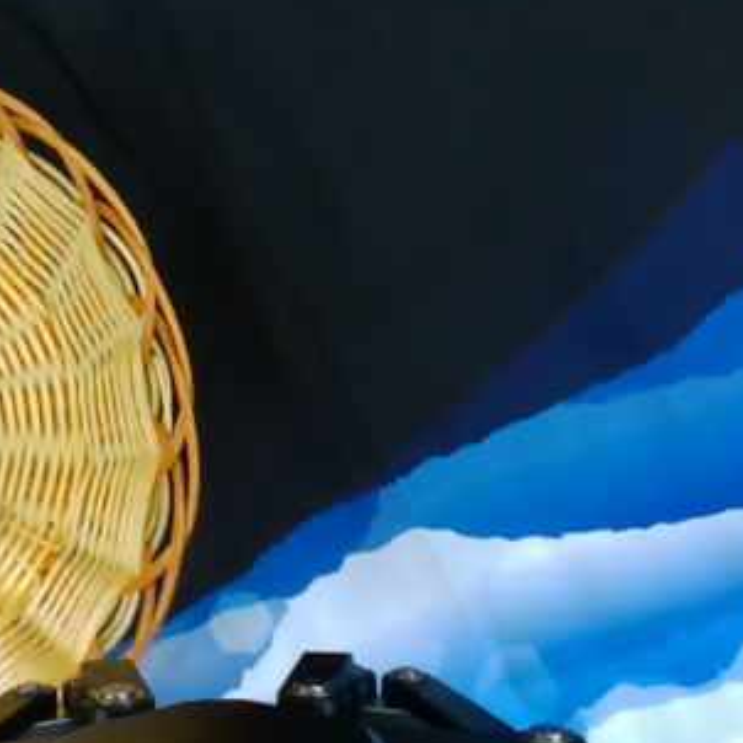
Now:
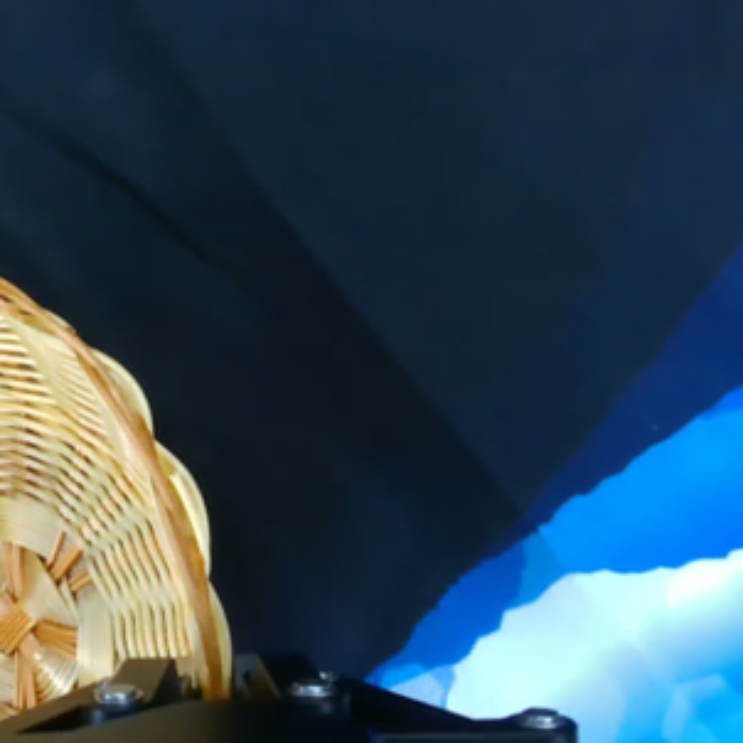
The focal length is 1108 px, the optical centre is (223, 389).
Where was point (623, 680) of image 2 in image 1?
[447, 637]
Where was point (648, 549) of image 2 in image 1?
[492, 516]
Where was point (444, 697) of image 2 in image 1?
[274, 628]
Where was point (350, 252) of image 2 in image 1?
[272, 179]
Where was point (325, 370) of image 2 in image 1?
[224, 290]
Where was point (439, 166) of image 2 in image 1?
[374, 113]
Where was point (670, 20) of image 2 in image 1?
[616, 23]
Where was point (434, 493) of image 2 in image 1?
[304, 430]
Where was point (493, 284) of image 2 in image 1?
[402, 239]
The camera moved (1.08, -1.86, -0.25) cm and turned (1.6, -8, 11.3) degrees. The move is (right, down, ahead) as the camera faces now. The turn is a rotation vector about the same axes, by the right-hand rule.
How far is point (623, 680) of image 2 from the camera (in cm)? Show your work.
Match in image 1: (447, 637)
Lens distortion: small
Corrected for the turn = (447, 637) rotated by (-1.6, 8, -11.3) degrees = (665, 614)
Shift in y = 614 - 680 = -66 px
Pixels from centre = 614 - 389 = 225 px
Depth = (focal length · move down - pixels from centre · move ahead) / shift = (1108 · (-1.86) - 225 · (-0.25)) / (-66) = (-2060.88 - (-56.25)) / (-66) = -2004.63 / (-66) = 30.4 cm
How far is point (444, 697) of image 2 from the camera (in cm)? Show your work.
Match in image 1: (274, 628)
Lens distortion: small
Corrected for the turn = (274, 628) rotated by (-1.6, 8, -11.3) degrees = (481, 635)
Shift in y = 635 - 697 = -62 px
Pixels from centre = 635 - 389 = 246 px
Depth = (focal length · move down - pixels from centre · move ahead) / shift = (1108 · (-1.86) - 246 · (-0.25)) / (-62) = (-2060.88 - (-61.5)) / (-62) = -1999.38 / (-62) = 32.2 cm
